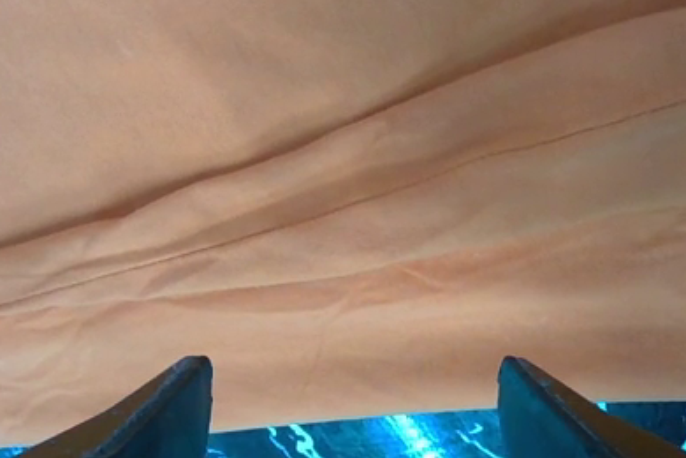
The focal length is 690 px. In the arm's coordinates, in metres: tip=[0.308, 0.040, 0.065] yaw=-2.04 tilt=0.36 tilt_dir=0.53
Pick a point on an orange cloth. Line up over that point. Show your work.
Orange cloth: pixel (350, 125)
Where the gripper would land: (414, 233)
Gap right in the image: about -0.018 m
Gap up in the image: about 0.030 m
Image right, in the arm's axes = (cos(yaw), sin(yaw)) = (cos(-2.04), sin(-2.04)) = (-0.452, -0.892)
Image up, in the arm's axes = (-sin(yaw), cos(yaw)) = (0.892, -0.452)
Move = gap right * image right + gap up * image up = -0.018 * (-0.452, -0.892) + 0.030 * (0.892, -0.452) = (0.035, 0.002) m
Target = tip + move = (0.308, 0.040) + (0.035, 0.002) = (0.343, 0.042) m
Distance to move = sqrt(0.035^2 + 0.002^2) = 0.035 m
Lined up already (within 0.02 m)? 0.035 >= 0.02, so no
